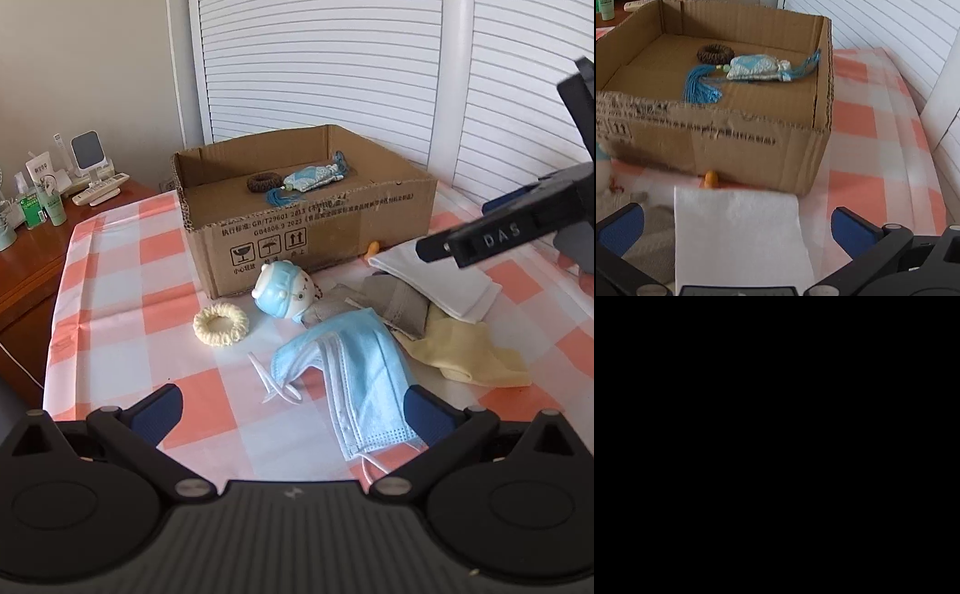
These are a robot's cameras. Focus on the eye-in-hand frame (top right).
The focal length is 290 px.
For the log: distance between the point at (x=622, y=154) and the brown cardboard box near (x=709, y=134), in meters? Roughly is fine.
Estimated: 0.10 meters.

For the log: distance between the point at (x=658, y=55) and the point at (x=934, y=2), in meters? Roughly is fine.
Estimated: 0.40 meters.

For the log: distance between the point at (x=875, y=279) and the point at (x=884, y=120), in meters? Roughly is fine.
Estimated: 0.29 meters.

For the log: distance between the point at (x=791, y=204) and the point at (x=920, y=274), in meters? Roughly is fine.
Estimated: 0.16 meters.

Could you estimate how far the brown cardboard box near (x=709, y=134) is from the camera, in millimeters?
Its depth is about 205 millimeters.

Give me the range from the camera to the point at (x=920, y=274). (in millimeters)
The camera is 68 millimeters from the point at (x=920, y=274).

